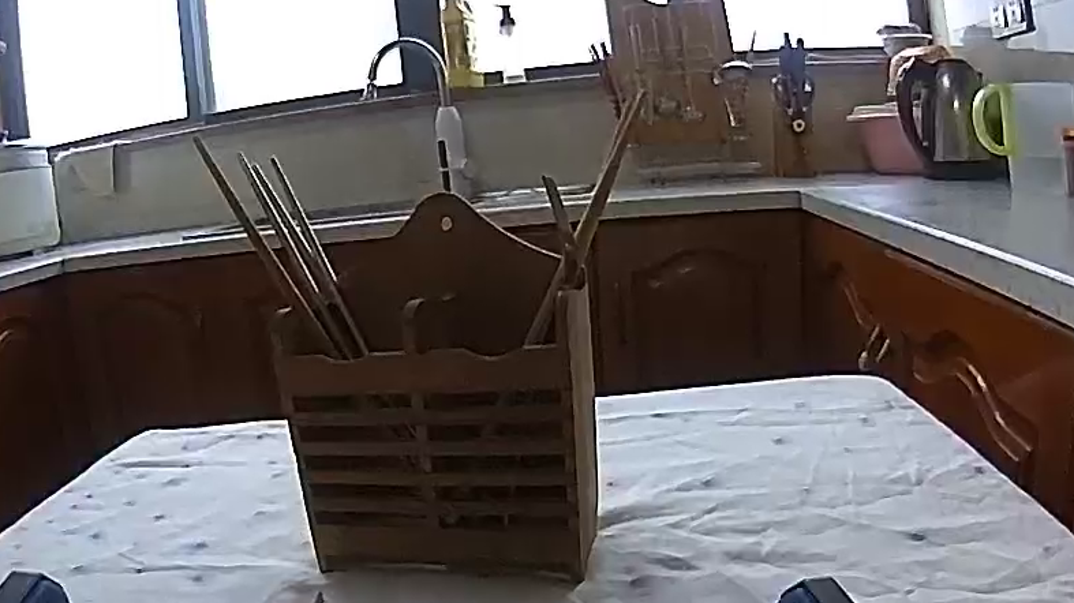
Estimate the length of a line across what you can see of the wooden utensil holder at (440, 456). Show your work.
True size ≈ 14.8 cm
Edge pixels: (295, 452), (594, 434)
Size in the image = √((594 - 295)² + (452 - 434)²) = 300 px
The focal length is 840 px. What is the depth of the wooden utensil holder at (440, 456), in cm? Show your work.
Depth = focal length × true size / size in the image = 840 × 14.8 / 300 = 41.4 cm
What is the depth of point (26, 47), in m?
2.36
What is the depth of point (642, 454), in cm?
52.4
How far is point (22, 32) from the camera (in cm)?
234.8
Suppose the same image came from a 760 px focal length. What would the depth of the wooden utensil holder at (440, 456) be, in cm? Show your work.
Depth = focal length × true size / size in the image = 760 × 14.8 / 300 = 37.5 cm
